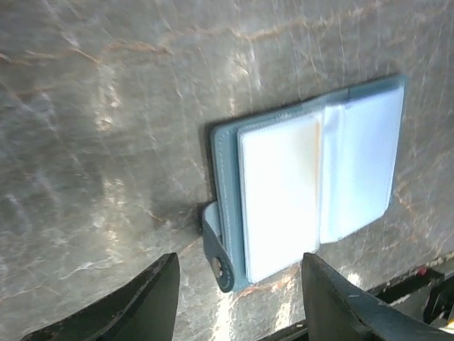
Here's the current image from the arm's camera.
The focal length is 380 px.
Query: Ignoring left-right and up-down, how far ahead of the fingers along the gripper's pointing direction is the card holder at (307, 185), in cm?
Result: Approx. 7.9cm.
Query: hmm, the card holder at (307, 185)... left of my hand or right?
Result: I'm going with right.
